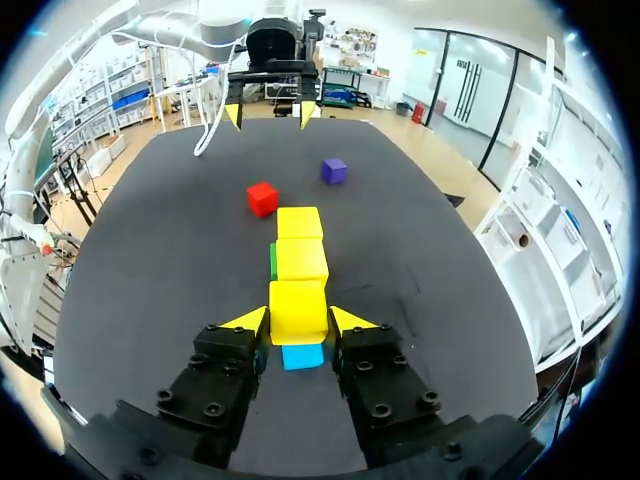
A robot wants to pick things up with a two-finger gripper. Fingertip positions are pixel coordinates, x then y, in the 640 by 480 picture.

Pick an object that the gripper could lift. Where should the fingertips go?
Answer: [[244, 210], [279, 196]]

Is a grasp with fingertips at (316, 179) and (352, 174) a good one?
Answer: Yes

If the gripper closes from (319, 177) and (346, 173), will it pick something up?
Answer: Yes

